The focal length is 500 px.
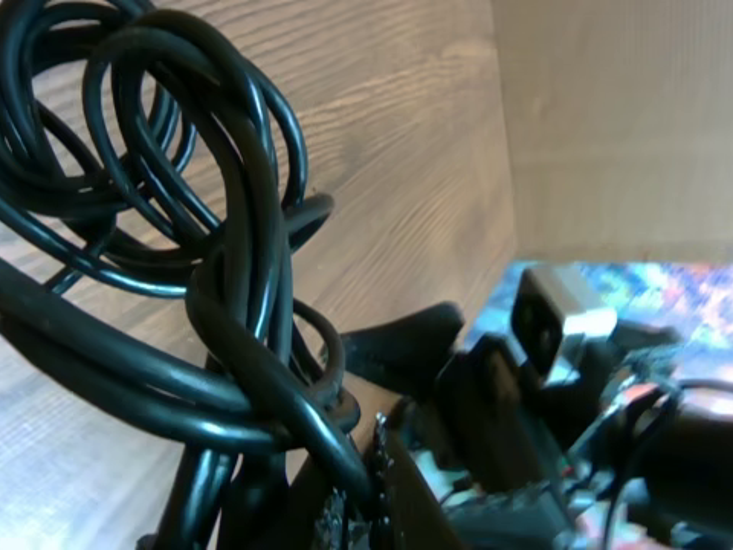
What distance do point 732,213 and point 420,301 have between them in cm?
58.2

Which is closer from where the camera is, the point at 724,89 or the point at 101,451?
the point at 101,451

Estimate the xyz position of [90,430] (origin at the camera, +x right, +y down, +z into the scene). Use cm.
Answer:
(-16.6, 9.3, 29.7)

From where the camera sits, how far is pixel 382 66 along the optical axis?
55.9 centimetres

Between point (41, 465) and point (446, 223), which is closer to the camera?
point (41, 465)

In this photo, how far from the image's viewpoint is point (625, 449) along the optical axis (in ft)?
0.851

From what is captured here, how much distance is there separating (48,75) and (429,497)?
30.5cm

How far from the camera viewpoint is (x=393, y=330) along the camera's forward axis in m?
0.268

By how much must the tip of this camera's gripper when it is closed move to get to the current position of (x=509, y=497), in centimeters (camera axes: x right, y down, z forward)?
(5.8, 5.5, 10.2)

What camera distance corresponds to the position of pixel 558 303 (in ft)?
0.704

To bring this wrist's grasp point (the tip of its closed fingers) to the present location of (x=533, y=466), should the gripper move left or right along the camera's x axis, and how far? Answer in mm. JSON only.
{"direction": "right", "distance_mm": 74}

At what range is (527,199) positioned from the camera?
3.215 feet

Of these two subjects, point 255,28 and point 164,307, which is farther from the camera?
point 255,28

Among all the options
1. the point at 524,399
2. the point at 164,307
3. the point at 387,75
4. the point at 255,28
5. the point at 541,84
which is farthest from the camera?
the point at 541,84

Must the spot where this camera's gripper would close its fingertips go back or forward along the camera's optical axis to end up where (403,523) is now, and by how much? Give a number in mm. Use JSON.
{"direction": "back", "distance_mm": 36}

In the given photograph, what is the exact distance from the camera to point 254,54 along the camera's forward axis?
0.394m

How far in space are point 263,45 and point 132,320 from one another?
0.241 metres

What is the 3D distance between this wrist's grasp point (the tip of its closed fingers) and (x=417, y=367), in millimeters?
198

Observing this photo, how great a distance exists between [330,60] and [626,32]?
55.9 cm

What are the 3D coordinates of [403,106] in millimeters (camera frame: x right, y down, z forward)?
(45, -205, 605)

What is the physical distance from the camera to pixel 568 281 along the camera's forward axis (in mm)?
225

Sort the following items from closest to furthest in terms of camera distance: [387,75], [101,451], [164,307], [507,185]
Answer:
[101,451] < [164,307] < [387,75] < [507,185]

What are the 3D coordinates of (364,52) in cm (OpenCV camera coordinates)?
(-0.3, -23.5, 52.5)

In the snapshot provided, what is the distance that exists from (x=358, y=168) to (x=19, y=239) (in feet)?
1.088

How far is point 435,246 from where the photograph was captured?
69.9 cm

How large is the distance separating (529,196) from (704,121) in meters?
0.307

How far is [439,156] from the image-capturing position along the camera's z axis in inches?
27.21
